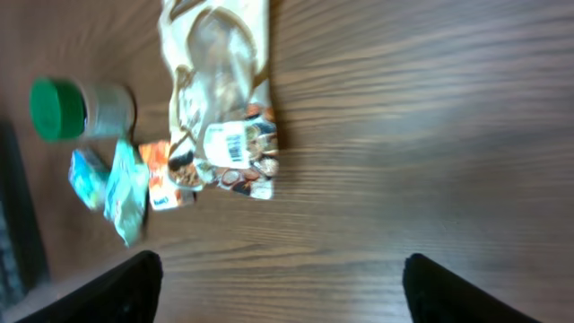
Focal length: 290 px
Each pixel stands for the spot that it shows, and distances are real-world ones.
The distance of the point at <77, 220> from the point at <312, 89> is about 45.7 cm.
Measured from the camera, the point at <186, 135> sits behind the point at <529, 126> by 12.7 cm.
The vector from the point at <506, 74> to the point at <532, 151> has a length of 5.0 cm.
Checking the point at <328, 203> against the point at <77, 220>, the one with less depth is the point at <328, 203>.
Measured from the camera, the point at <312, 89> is 24.5 cm away.
